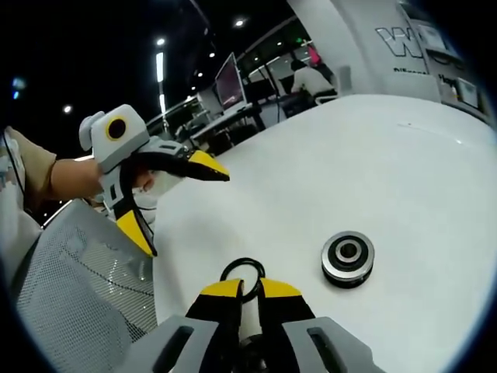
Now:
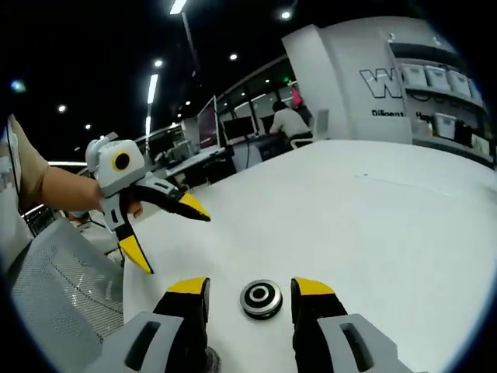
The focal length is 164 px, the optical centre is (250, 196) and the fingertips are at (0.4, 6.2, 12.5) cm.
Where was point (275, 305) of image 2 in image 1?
[368, 269]
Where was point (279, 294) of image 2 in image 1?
[372, 253]
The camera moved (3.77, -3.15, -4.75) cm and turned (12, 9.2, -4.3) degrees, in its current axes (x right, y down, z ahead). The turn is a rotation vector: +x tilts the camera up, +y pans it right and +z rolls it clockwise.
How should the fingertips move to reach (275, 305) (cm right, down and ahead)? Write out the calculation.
Same point in image 1: (368, 269)
Lens distortion: too large to triangulate
Depth by eye ≈ 12.9 cm
Right of the camera ≈ 2.3 cm
Down from the camera ≈ 10.3 cm
From the fingertips = (right, down, depth) − fingertips = (2.3, 10.3, 12.9) − (0.4, 6.2, 12.5) = (1.9, 4.1, 0.4) cm
Between the fingers? no
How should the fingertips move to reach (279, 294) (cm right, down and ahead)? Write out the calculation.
Same point in image 1: (372, 253)
Lens distortion: too large to triangulate
Depth by eye ≈ 13.8 cm
Right of the camera ≈ 2.8 cm
Down from the camera ≈ 9.4 cm
From the fingertips = (right, down, depth) − fingertips = (2.8, 9.4, 13.8) − (0.4, 6.2, 12.5) = (2.4, 3.2, 1.3) cm
Between the fingers? no
